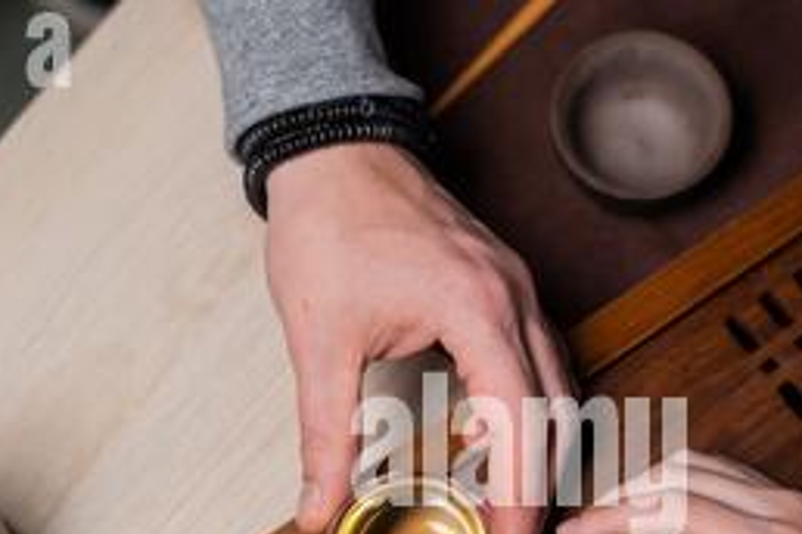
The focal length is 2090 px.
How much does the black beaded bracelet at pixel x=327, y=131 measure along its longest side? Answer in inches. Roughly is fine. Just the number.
3
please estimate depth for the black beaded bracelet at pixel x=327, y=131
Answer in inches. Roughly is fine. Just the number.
30
